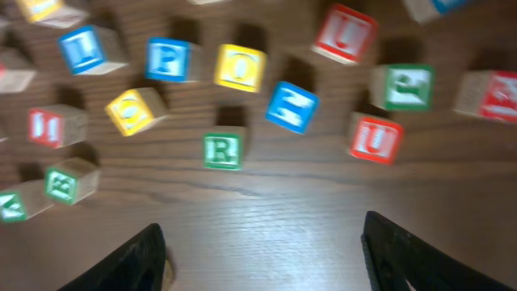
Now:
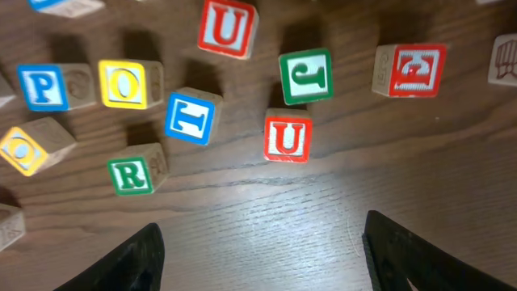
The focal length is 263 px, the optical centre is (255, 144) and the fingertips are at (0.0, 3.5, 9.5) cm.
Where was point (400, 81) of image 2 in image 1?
[491, 103]
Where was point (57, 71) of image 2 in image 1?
[184, 47]
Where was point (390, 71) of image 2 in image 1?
[481, 94]
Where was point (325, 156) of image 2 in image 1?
[400, 164]
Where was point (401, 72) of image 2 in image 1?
[493, 95]
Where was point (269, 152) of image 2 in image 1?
[356, 149]
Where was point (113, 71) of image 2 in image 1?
[234, 54]
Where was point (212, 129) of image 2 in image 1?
[310, 120]
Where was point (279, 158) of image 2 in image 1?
[365, 156]
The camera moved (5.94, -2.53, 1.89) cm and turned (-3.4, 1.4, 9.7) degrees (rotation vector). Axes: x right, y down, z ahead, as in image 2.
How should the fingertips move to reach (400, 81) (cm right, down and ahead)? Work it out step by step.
In image 1: (491, 103)
Lens distortion: small
Without the rotation = (491, 103) rotated by (3.4, -1.4, -9.7) degrees = (472, 49)
Disparity in x = 472 - 400 = 72 px
Pixels from centre = 472 - 255 = 217 px
Depth = (focal length · move right - pixels from centre · move ahead) / disparity = (263 · 5.94 - 217 · 1.89) / 72 = (1562.22 - 410.13) / 72 = 1152.09 / 72 = 16.0 cm
Right of the camera = (x - centre x) · depth / focal length = (400 - 255) · 16.0 / 263 = 8.8 cm
Down from the camera = (y - centre y) · depth / focal length = (81 - 144) · 16.0 / 263 = -3.8 cm
Offset = (right, down, depth) - fingertips = (8.8, -3.8, 16.0) - (0.0, 3.5, 9.5) = (8.8, -7.3, 6.5) cm
Is that point where the fingertips would close? no
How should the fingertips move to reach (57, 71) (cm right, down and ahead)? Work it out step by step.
In image 1: (184, 47)
Lens distortion: small
Without the rotation = (184, 47) rotated by (3.4, -1.4, -9.7) degrees = (158, 43)
Disparity in x = 158 - 57 = 101 px
Pixels from centre = 158 - 255 = -97 px
Depth = (focal length · move right - pixels from centre · move ahead) / disparity = (263 · 5.94 - (-97) · 1.89) / 101 = (1562.22 - (-183.33)) / 101 = 1745.55 / 101 = 17.3 cm
Right of the camera ≈ -13.2 cm
Down from the camera ≈ -4.8 cm
Offset = (right, down, depth) - fingertips = (-13.2, -4.8, 17.3) - (0.0, 3.5, 9.5) = (-13.2, -8.3, 7.8) cm
Is that point where the fingertips would close? no
